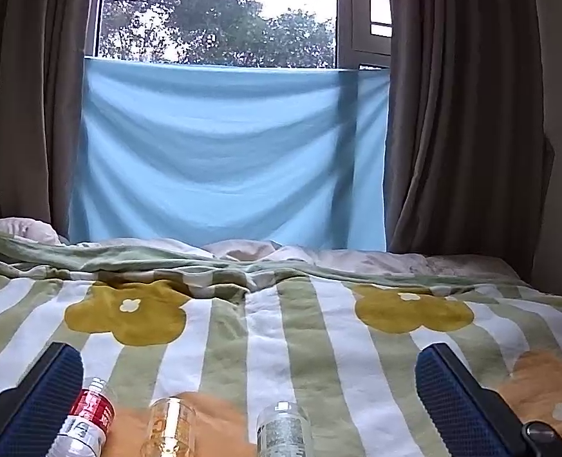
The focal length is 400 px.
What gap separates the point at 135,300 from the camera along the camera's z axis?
73.6 cm

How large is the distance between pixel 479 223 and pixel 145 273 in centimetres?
104.4

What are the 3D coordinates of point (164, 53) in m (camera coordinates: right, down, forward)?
(-0.382, -0.593, 1.208)

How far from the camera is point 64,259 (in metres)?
0.827

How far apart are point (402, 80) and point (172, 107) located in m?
0.726

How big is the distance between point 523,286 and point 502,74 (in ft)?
2.209

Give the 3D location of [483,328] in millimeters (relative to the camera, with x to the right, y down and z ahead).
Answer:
(368, 176, 634)

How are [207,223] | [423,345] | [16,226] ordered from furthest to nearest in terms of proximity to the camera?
1. [207,223]
2. [16,226]
3. [423,345]

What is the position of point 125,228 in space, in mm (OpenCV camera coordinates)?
(-525, -2, 1278)

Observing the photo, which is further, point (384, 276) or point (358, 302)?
point (384, 276)

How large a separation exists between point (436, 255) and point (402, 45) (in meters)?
0.667

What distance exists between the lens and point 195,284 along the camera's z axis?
79.2 centimetres

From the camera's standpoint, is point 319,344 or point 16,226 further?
point 16,226

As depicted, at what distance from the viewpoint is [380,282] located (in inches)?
36.24

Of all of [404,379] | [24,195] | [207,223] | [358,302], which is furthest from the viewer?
[207,223]

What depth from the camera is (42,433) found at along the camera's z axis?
3.01 inches

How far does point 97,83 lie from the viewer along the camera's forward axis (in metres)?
1.157

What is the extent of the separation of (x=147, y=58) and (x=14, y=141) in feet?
1.709

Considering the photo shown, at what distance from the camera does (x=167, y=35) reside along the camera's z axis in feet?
3.920

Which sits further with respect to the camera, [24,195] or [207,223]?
[207,223]

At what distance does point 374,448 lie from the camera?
425 mm

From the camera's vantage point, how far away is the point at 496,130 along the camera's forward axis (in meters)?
1.137

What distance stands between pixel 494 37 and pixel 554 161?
1.467ft
